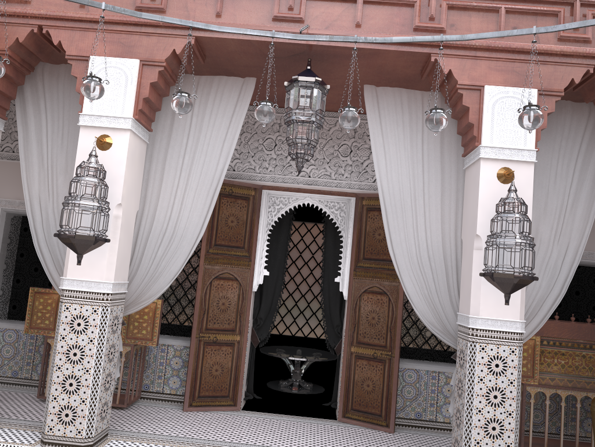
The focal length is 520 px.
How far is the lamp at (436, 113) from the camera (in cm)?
185.3
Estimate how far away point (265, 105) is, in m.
1.90
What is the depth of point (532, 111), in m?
1.69
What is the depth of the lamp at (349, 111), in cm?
192.0
